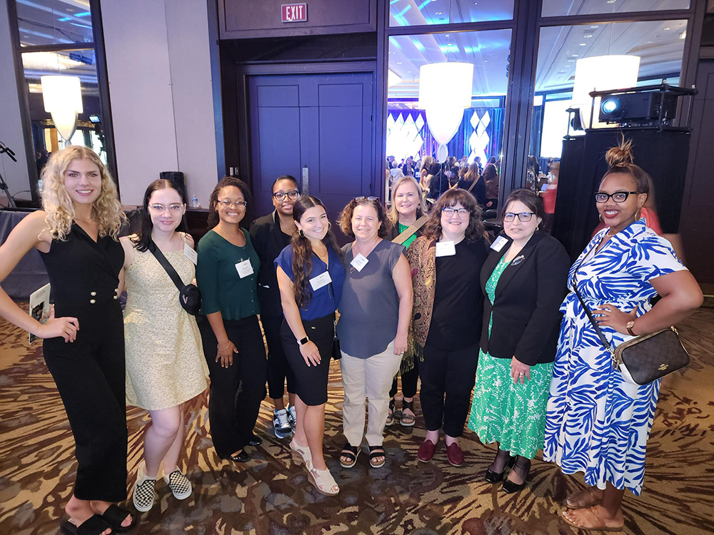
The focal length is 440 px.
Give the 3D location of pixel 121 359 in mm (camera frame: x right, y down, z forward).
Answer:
(-1073, 422, 2025)

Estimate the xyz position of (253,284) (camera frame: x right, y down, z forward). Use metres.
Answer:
(-0.56, 0.09, 2.40)

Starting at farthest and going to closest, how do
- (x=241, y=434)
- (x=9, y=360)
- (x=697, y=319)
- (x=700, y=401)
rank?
(x=697, y=319), (x=9, y=360), (x=700, y=401), (x=241, y=434)

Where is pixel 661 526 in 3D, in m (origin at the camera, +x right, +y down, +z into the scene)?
(1.47, 1.25, 2.14)

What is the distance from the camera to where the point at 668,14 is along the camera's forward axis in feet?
13.2

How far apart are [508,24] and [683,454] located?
12.6ft

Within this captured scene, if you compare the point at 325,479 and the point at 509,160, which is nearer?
the point at 325,479

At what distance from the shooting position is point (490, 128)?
4449 mm

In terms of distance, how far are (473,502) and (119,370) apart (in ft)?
6.07

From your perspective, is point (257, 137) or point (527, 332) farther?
point (257, 137)

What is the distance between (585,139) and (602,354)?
5.40 feet

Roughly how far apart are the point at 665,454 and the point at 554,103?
3.15 m

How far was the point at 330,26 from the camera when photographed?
4625 millimetres

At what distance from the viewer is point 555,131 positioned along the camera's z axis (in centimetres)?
432

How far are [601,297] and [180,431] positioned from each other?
6.91ft

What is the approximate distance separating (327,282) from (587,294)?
3.91ft

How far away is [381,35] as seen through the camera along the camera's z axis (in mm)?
4531

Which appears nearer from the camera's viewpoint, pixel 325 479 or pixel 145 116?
pixel 325 479

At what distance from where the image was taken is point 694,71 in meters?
4.01

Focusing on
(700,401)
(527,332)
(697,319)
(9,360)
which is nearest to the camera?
(527,332)

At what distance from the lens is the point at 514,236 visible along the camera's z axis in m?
2.15

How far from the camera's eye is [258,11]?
15.6 ft

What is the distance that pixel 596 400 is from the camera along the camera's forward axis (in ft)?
6.48
